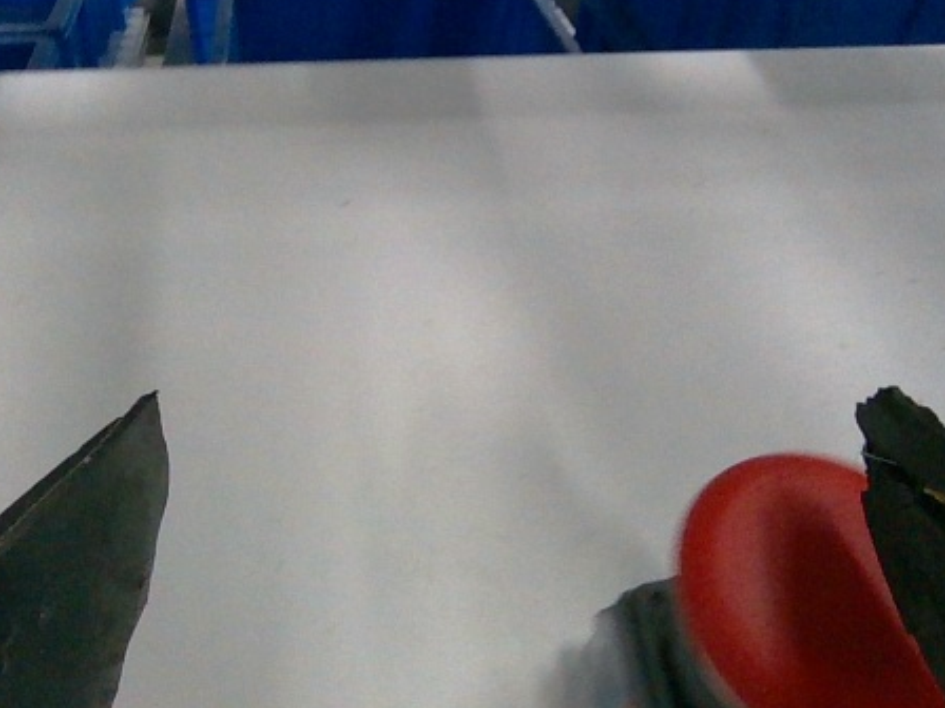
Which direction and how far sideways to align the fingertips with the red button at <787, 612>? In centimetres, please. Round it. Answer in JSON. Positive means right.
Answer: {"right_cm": 3}
